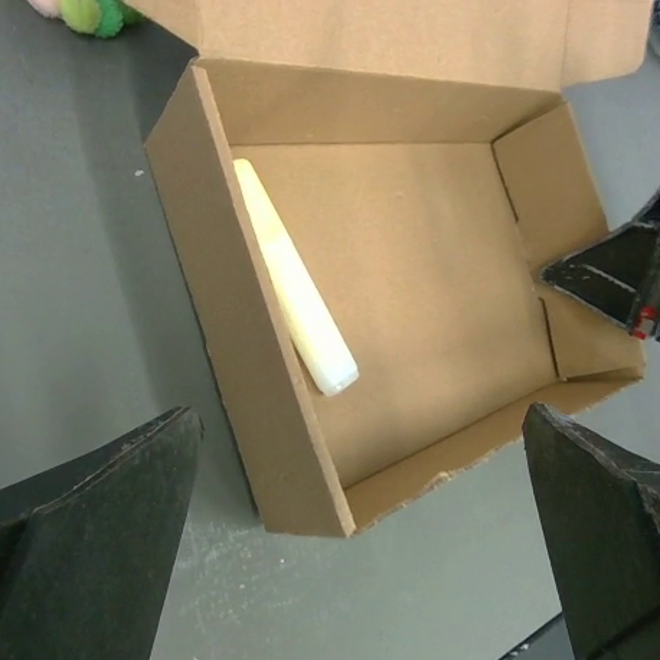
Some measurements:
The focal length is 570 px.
Operator: Along the direction of approach, how far does the paper box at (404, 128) lie ahead of the tips, in centimetres? Round it.
Robot: 22 cm
Operator: Which way to the paper box from the tool tip, left or right?
Robot: right
